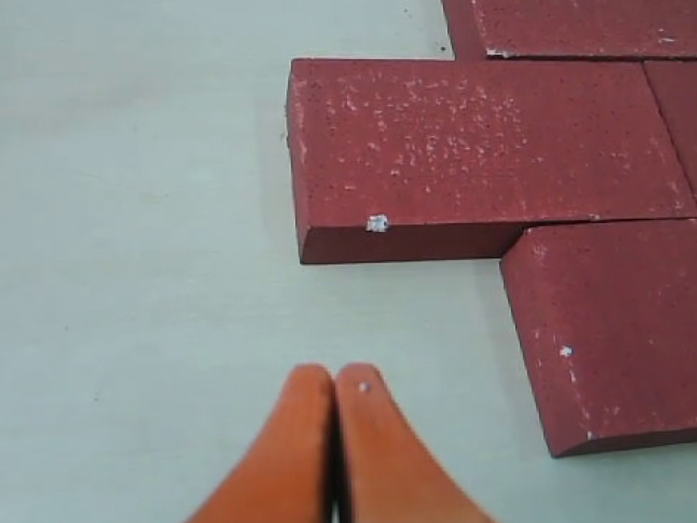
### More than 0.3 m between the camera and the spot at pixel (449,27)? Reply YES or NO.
YES

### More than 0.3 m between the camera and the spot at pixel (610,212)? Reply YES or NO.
YES

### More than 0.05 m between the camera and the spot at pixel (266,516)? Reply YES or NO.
YES

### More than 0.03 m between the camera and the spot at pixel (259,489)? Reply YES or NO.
YES

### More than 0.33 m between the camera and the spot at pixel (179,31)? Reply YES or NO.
YES

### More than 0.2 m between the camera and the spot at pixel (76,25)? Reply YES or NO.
YES

